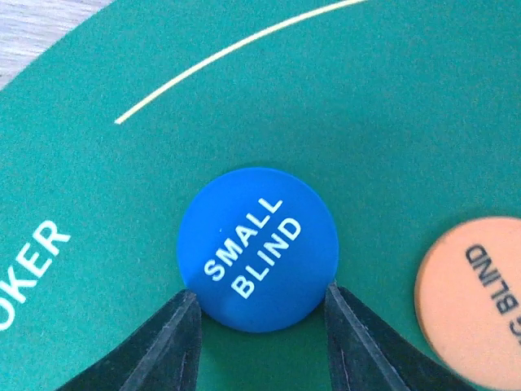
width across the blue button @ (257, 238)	45 mm
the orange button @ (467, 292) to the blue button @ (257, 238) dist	63 mm
